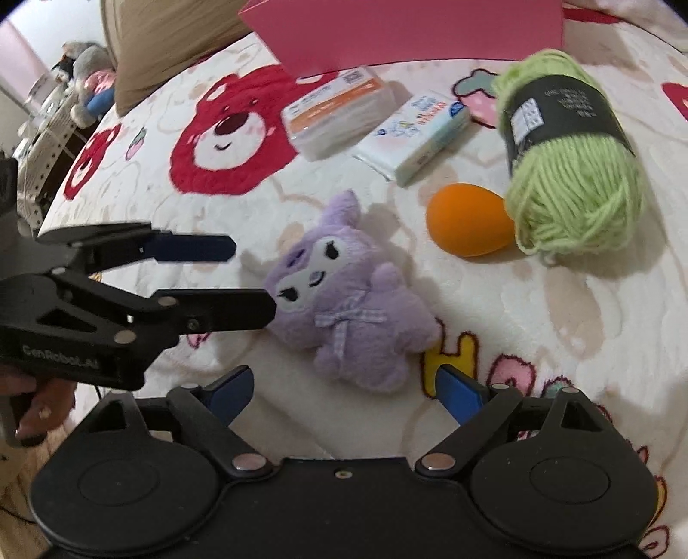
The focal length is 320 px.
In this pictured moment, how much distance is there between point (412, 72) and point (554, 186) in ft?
0.677

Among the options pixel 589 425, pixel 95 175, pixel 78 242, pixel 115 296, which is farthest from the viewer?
pixel 95 175

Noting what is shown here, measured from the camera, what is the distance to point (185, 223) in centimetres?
27.7

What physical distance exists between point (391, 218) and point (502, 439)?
6.07 inches

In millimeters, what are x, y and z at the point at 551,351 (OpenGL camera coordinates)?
(103, -27, -133)

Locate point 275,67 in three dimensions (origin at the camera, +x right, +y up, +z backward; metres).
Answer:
(-0.083, 0.284, -0.315)

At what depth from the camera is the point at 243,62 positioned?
0.355 metres

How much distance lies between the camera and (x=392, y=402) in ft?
0.518

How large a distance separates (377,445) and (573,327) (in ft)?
0.388

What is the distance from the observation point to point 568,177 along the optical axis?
9.8cm

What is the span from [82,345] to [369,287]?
0.125m

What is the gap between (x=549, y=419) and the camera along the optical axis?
0.064 metres

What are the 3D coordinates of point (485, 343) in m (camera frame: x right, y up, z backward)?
(0.072, -0.023, -0.149)

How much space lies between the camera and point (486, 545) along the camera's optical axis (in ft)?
0.112

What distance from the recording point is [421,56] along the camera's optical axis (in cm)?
22.6

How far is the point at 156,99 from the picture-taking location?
0.478 meters

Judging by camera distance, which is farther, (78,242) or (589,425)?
(78,242)

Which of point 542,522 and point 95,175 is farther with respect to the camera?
point 95,175

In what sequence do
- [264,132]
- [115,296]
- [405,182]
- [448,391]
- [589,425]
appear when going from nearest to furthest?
[589,425] < [115,296] < [448,391] < [405,182] < [264,132]

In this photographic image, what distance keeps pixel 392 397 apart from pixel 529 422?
0.298ft

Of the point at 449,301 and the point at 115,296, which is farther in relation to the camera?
the point at 449,301

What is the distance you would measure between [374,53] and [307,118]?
10.7cm

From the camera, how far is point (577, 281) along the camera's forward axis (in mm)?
137
